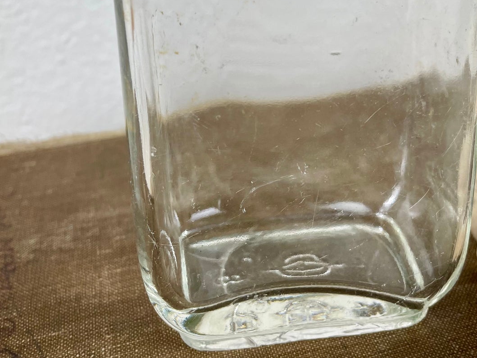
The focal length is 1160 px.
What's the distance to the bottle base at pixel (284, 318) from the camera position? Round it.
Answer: 26 centimeters
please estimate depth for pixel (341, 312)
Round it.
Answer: 26 centimeters
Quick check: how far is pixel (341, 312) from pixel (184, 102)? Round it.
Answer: 6 centimeters
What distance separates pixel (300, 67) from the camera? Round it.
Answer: 27 centimeters
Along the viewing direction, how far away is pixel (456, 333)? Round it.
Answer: 26 centimeters
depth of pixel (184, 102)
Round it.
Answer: 26 centimeters
